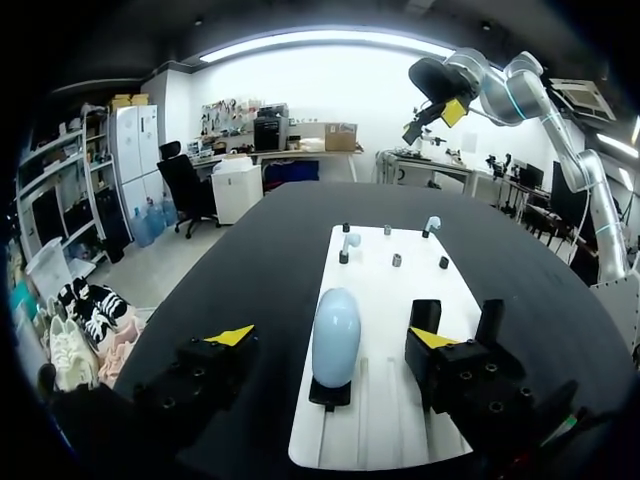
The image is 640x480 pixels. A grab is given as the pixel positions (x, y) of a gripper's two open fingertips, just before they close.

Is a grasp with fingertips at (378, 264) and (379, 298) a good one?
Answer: No

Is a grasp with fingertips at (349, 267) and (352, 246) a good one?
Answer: Yes

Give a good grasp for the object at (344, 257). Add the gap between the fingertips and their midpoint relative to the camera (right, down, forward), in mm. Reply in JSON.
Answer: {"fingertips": [[330, 259], [367, 253]], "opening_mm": 44, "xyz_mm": [16, 5, 232]}

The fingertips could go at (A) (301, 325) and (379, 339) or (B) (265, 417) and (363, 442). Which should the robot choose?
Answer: A

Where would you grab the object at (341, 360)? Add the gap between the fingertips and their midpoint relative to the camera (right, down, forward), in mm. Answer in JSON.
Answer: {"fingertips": [[295, 348], [377, 358]], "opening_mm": 45, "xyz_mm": [1, 56, 105]}

